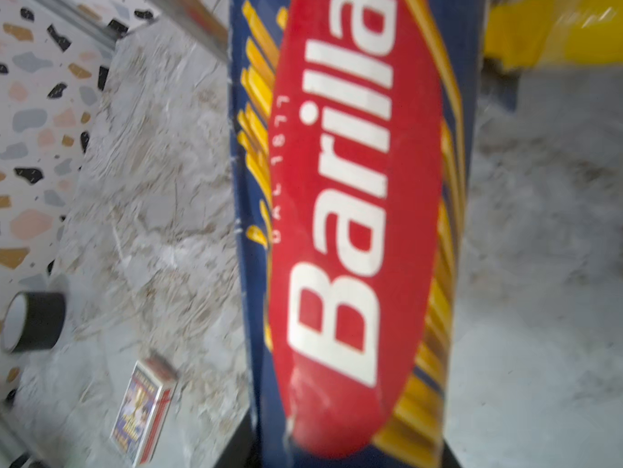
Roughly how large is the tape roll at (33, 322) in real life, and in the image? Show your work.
Actual size ~ 9.7 cm
Opposite edges: (2, 323), (64, 323)
Apparent size = 64 - 2 = 62 px
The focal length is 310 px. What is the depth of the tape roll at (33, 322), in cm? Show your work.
Distance = focal length * actual size / apparent size = 310 * 9.7 / 62 = 48.5 cm
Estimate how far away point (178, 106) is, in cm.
48.7
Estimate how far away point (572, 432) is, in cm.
18.4
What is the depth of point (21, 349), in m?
0.48
